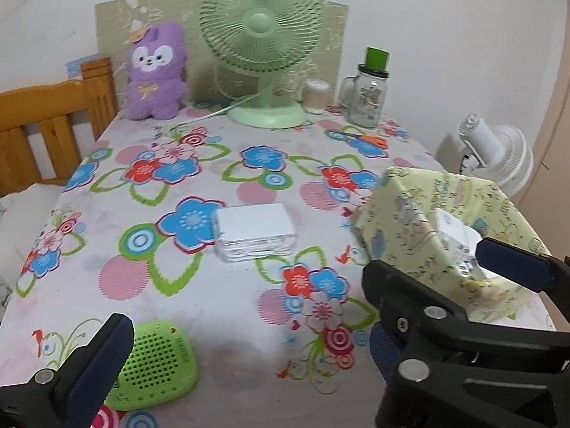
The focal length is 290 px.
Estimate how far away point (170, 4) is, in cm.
46.6
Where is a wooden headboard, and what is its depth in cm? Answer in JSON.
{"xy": [15, 128], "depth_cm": 55.1}
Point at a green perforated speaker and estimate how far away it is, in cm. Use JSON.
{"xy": [154, 366], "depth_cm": 20.3}
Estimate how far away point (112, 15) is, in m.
0.45
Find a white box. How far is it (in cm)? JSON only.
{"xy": [254, 230], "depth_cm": 28.9}
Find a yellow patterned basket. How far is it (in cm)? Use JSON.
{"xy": [400, 207], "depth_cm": 23.6}
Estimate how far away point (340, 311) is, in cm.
25.7
